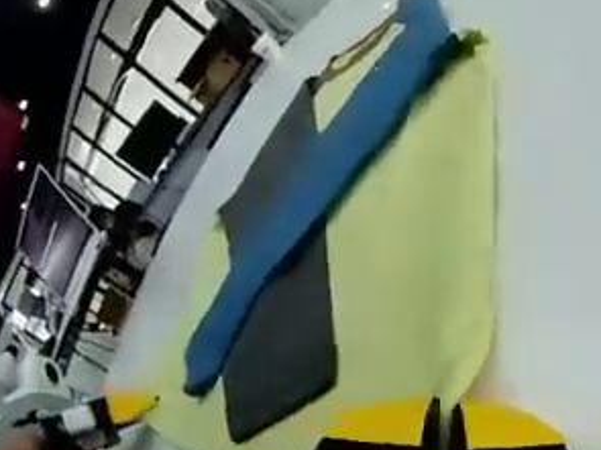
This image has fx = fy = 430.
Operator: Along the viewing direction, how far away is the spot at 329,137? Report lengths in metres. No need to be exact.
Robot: ~0.35 metres.
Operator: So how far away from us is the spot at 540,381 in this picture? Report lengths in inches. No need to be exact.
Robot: ~4 inches.
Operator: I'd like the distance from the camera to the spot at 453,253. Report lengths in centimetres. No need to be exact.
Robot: ~16 centimetres.
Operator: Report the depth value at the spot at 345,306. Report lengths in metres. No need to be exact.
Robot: ~0.20 metres.
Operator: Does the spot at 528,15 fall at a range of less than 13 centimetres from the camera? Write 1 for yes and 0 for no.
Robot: 0
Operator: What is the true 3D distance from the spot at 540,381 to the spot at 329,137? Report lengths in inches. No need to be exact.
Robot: ~11 inches.
